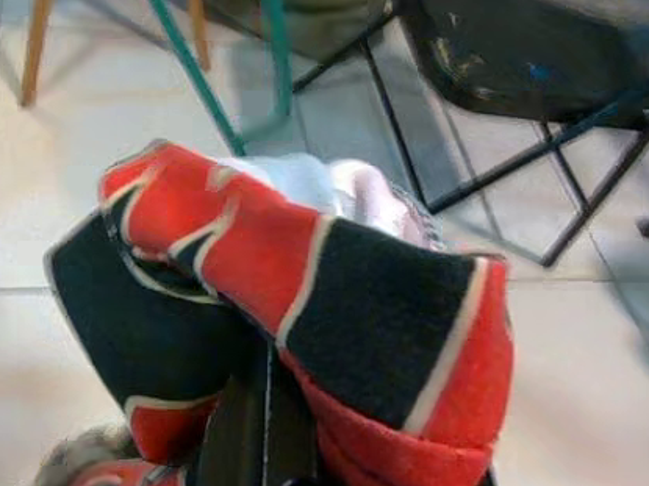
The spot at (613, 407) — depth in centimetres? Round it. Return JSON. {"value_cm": 98}
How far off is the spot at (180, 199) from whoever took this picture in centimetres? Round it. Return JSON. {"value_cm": 9}
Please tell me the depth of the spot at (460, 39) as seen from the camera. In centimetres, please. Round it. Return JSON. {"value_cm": 86}
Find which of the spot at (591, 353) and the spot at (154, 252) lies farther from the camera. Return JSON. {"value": "spot at (591, 353)"}
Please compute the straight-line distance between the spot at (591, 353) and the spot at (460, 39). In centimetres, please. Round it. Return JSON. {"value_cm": 53}
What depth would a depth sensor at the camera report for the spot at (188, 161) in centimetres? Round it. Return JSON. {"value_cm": 10}
